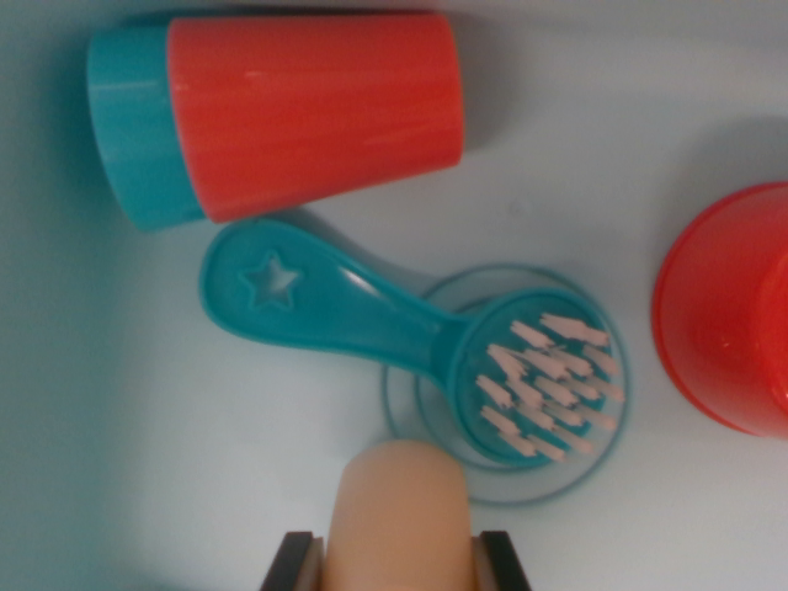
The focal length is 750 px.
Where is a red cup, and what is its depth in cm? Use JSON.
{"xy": [720, 292], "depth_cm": 15.1}
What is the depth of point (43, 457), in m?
0.153
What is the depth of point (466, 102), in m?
0.175
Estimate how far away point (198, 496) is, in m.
0.184
